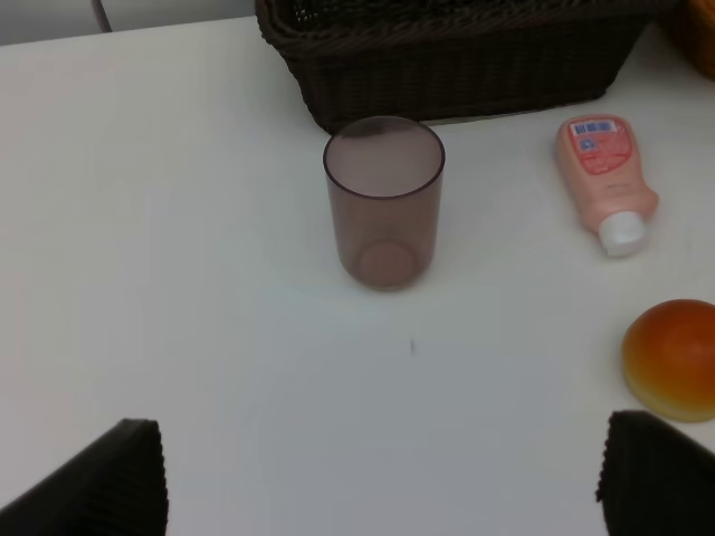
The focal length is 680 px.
> Estimate how far from the lens the spot at pixel (220, 140) is. Roughly is fine.
Maybe 53 centimeters.
> Estimate how far from the lens the spot at pixel (263, 298) is. Roughly is fine.
Maybe 44 centimeters.
> Estimate how far from the lens the spot at pixel (509, 367) is. Roughly is fine.
Maybe 40 centimeters.
> Estimate how far from the lens the spot at pixel (75, 475) is. Roughly is fine.
Maybe 10 centimeters.
> Estimate how far from the lens the spot at pixel (188, 113) is. Roughly is fine.
Maybe 55 centimeters.
> Estimate how far from the lens the spot at pixel (350, 479) is. Roughly is fine.
Maybe 36 centimeters.
> How far are the spot at pixel (263, 298) and the spot at pixel (220, 140) from each other? Roughly is fine.
I get 16 centimeters.
